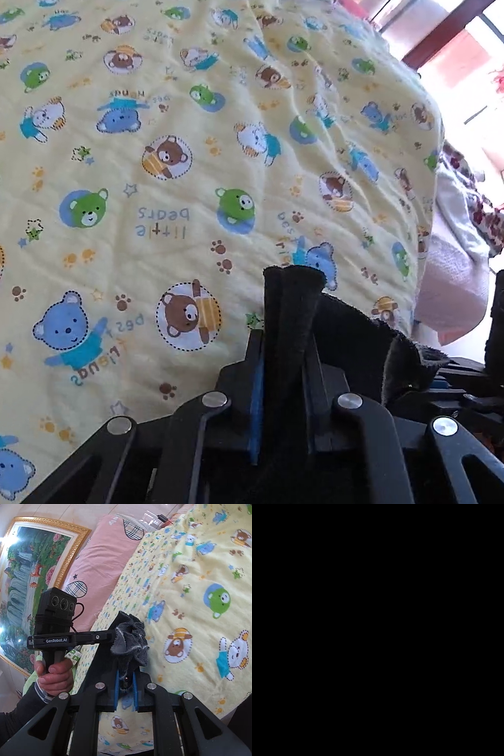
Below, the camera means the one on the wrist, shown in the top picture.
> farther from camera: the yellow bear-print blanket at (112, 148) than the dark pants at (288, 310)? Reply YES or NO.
YES
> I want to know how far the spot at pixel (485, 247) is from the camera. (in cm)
99.2 cm
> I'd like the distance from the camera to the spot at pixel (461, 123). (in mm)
2548 mm
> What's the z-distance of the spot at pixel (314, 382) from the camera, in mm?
86 mm
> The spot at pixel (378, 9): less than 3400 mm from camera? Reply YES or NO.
YES
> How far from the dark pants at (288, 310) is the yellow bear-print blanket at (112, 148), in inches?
5.6 in
